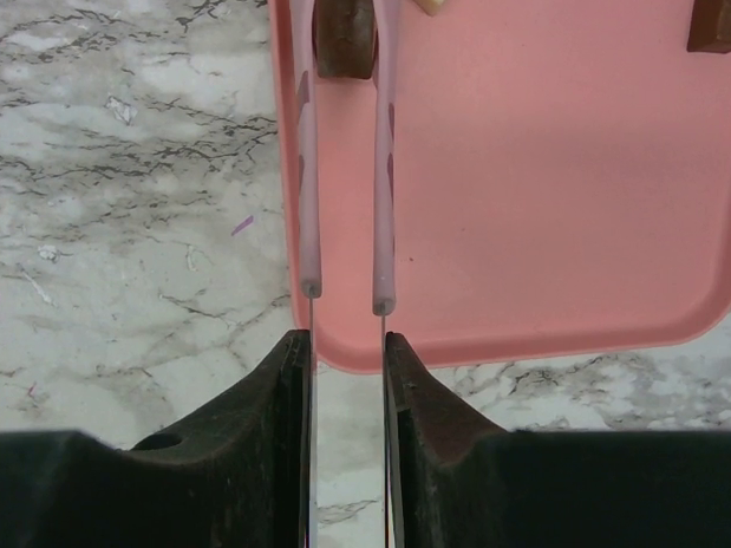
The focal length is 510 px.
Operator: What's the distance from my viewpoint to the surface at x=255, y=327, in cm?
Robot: 24.0cm
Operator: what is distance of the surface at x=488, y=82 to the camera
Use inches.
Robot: 8.6in
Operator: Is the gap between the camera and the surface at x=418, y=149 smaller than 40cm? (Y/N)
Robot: Y
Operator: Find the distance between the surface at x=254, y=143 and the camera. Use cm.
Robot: 21.5cm
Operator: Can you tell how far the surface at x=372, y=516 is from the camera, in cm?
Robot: 28.1cm
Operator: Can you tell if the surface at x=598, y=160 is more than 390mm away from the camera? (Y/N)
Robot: N
